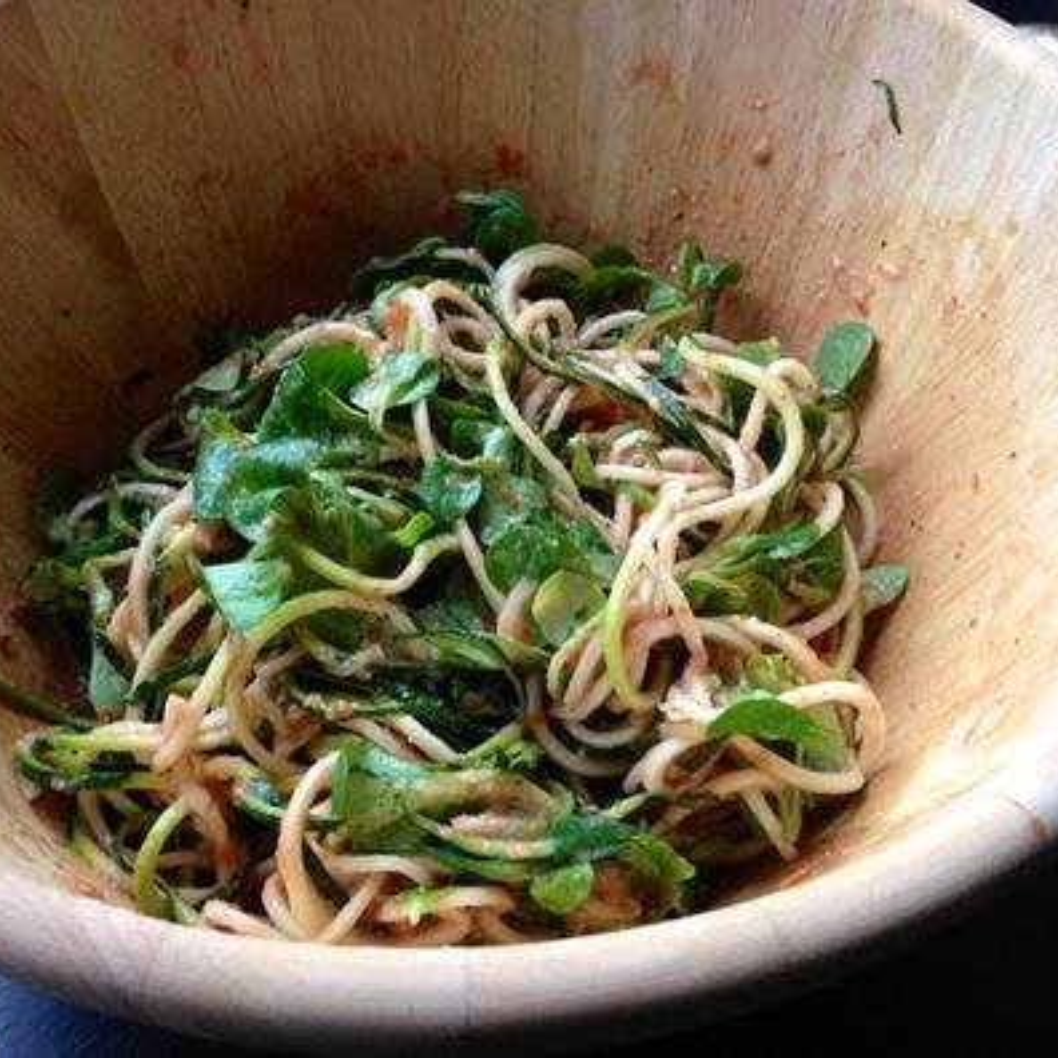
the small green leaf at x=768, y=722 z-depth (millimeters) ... 398
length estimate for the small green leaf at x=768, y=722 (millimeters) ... 21
